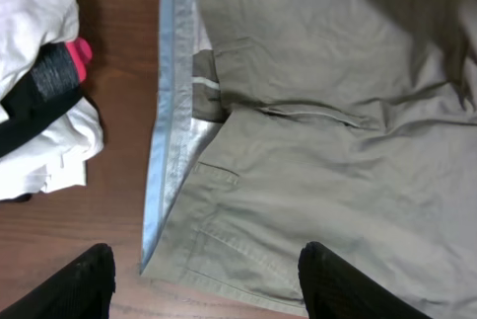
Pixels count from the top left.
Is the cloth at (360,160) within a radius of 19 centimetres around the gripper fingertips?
No
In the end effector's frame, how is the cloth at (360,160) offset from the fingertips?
Right: 18.5 centimetres, down: 11.5 centimetres, forward: 27.3 centimetres
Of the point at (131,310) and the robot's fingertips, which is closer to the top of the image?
The robot's fingertips
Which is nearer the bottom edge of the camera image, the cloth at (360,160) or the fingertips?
The fingertips
